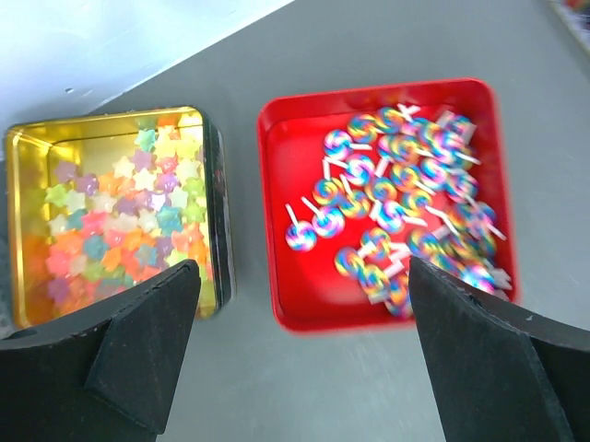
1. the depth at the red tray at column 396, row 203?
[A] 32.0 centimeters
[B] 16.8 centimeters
A
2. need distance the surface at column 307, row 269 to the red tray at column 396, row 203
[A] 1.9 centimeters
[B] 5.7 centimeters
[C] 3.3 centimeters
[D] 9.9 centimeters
D
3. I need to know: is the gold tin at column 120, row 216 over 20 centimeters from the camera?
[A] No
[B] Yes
B
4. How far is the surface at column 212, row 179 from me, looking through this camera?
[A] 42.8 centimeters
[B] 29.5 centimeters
B
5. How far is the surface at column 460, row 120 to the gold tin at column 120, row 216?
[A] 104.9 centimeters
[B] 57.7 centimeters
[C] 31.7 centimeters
C
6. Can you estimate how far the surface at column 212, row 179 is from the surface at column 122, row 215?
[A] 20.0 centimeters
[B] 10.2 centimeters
B
